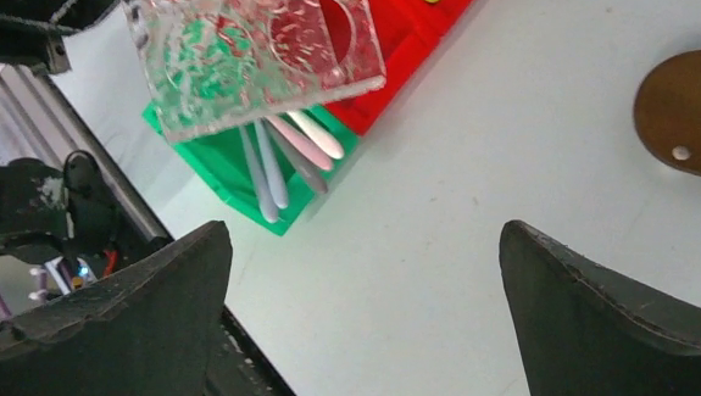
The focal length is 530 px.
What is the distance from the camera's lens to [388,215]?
0.49 metres

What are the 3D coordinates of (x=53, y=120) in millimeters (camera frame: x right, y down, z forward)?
(-380, -100, 671)

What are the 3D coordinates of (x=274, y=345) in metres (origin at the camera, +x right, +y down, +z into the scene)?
(-0.072, 0.140, 0.512)

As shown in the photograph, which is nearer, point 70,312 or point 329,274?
point 70,312

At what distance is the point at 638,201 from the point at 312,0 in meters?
0.33

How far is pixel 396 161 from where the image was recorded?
50.2 centimetres

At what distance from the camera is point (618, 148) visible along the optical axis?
434mm

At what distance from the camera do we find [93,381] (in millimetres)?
75

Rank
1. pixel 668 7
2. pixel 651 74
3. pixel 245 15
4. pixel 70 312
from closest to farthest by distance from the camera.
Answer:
pixel 70 312
pixel 245 15
pixel 651 74
pixel 668 7

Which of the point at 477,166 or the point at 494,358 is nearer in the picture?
the point at 494,358

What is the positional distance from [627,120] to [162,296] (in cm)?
44.0

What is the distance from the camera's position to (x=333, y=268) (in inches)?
19.87

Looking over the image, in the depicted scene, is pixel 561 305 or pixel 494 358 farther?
pixel 494 358

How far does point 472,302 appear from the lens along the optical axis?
0.46 m

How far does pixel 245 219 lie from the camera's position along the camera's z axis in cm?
54.7

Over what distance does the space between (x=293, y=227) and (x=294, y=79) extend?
308mm

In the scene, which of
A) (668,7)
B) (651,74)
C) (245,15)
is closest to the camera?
(245,15)

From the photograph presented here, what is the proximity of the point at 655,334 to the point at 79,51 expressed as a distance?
757 mm

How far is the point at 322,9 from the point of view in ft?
0.76

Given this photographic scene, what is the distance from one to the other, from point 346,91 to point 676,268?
0.32m

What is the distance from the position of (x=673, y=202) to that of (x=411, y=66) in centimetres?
24.9

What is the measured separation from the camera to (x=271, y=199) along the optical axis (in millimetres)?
481

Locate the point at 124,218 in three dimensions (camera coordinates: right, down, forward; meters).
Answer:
(-0.252, 0.023, 0.594)
